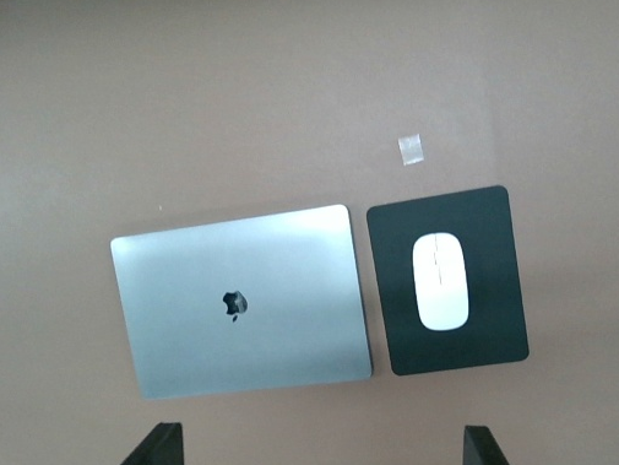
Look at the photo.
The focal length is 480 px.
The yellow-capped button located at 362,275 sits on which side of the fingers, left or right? No yellow-capped button in this image.
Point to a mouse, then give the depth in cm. 443,281, 56 cm
